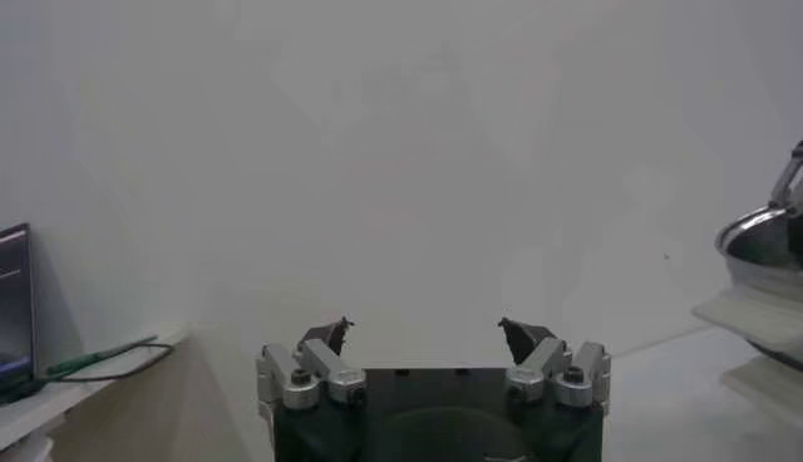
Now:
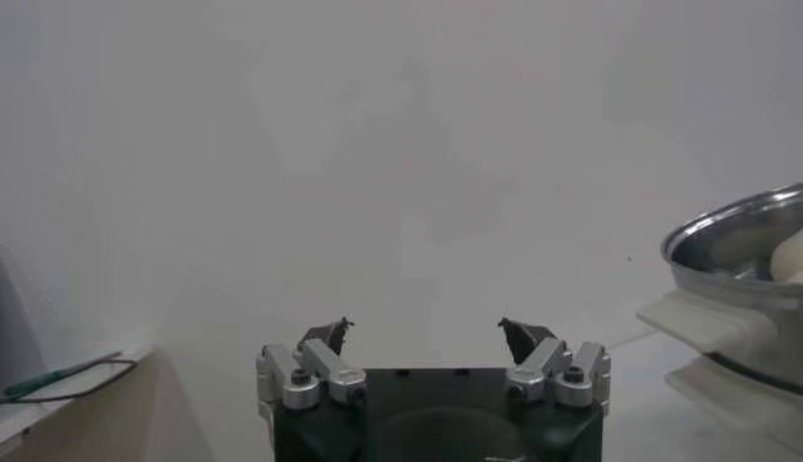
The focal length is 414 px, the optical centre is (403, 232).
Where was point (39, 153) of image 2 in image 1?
[81, 139]
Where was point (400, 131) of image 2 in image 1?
[436, 121]
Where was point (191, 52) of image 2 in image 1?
[228, 39]
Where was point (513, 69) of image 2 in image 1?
[553, 59]
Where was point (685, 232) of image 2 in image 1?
[741, 227]
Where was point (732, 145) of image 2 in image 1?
[782, 139]
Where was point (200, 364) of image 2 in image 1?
[231, 350]
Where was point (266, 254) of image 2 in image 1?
[298, 242]
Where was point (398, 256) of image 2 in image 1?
[430, 248]
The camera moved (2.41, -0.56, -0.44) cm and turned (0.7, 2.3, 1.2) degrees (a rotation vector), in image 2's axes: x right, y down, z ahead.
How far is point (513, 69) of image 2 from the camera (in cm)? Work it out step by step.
Same point in image 1: (553, 59)
Lens distortion: small
With the camera's turn undone = (553, 59) rotated by (-0.7, -2.3, -1.2) degrees = (530, 64)
Shift in x = 530 - 513 = 17 px
Pixels from centre = 530 - 403 = 127 px
Depth = (focal length · move right - pixels from centre · move ahead) / shift = (414 · 2.41 - 127 · (-0.44)) / 17 = (997.74 - (-55.88)) / 17 = 1053.62 / 17 = 62.0 cm
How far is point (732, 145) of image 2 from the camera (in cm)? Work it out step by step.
Same point in image 1: (782, 139)
Lens distortion: small
With the camera's turn undone = (782, 139) rotated by (-0.7, -2.3, -1.2) degrees = (750, 140)
Shift in x = 750 - 732 = 18 px
Pixels from centre = 750 - 403 = 347 px
Depth = (focal length · move right - pixels from centre · move ahead) / shift = (414 · 2.41 - 347 · (-0.44)) / 18 = (997.74 - (-152.68)) / 18 = 1150.42 / 18 = 63.9 cm
